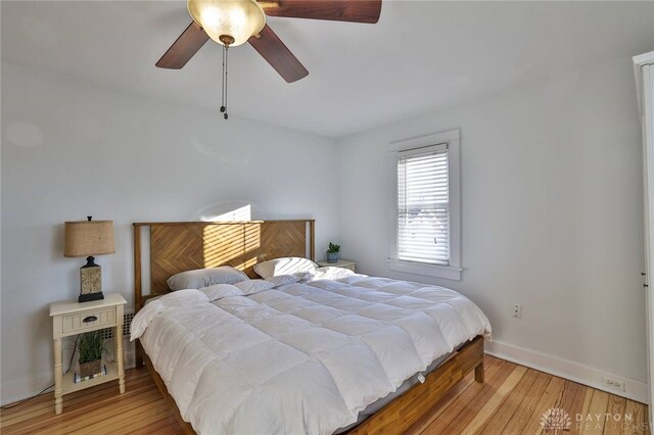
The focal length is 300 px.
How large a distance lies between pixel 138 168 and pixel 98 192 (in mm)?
388

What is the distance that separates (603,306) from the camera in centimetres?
239

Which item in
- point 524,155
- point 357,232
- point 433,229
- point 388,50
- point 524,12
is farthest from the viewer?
point 357,232

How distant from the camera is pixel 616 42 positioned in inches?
83.0

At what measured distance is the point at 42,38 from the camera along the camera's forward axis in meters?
2.00

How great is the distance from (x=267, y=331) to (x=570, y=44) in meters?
2.84

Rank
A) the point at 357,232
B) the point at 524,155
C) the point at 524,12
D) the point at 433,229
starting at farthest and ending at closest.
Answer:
the point at 357,232, the point at 433,229, the point at 524,155, the point at 524,12

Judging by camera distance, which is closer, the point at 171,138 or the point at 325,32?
the point at 325,32

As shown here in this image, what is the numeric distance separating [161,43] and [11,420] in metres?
2.79

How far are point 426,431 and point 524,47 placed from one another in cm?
271

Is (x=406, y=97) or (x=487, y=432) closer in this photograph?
(x=487, y=432)

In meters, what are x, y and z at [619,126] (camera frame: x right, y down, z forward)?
(2.26, -0.70, 2.33)

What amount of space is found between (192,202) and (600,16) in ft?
11.6

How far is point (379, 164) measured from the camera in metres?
4.05

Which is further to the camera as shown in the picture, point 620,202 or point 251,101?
point 251,101

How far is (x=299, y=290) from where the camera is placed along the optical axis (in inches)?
109

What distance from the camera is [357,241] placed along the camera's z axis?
4379 mm

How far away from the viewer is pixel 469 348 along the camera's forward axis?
7.61 ft

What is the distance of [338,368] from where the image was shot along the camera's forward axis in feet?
4.73

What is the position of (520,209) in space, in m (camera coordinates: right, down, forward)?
(1.81, -0.07, 2.83)

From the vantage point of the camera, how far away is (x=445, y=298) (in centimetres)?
239

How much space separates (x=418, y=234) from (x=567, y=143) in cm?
164

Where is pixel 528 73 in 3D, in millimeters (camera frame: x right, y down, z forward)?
(1700, -1218, 2543)
